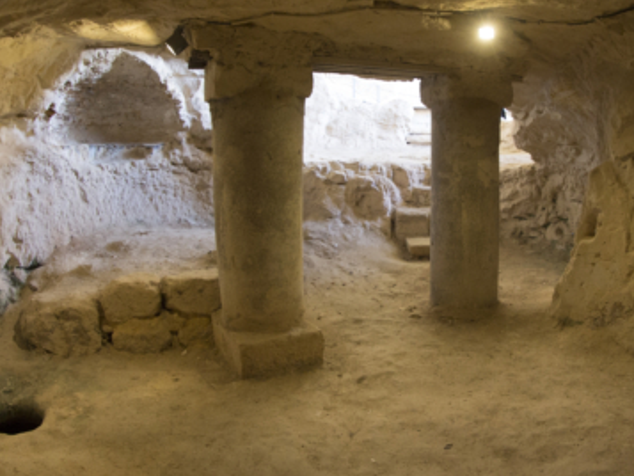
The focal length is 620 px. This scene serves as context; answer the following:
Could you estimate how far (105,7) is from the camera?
4291 mm

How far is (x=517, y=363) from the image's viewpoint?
495 centimetres

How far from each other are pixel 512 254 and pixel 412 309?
3560 mm

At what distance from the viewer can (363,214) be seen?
9411 mm

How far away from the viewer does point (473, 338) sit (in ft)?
18.3

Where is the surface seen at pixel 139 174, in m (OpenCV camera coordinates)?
(-2.42, -0.90, 8.99)

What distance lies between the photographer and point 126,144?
912 centimetres

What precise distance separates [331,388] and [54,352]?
2632 millimetres

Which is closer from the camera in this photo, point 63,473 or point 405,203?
point 63,473

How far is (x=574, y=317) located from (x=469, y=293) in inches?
41.0

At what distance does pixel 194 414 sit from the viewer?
455 centimetres

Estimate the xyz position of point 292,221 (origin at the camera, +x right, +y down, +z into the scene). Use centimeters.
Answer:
(-19, -15, 529)

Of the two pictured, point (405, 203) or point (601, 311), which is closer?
point (601, 311)

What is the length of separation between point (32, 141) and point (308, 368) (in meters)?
4.43

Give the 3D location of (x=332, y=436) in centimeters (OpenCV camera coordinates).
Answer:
(12, 127, 409)

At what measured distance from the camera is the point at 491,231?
602 cm

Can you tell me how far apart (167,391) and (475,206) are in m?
3.19

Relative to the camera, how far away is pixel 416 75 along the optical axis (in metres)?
5.81

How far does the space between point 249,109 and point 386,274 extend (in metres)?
3.58

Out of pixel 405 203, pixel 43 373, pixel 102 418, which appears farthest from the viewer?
pixel 405 203

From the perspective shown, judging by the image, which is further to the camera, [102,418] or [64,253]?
[64,253]

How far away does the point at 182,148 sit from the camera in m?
9.19

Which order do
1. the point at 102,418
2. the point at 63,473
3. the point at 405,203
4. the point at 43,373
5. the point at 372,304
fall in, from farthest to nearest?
the point at 405,203
the point at 372,304
the point at 43,373
the point at 102,418
the point at 63,473
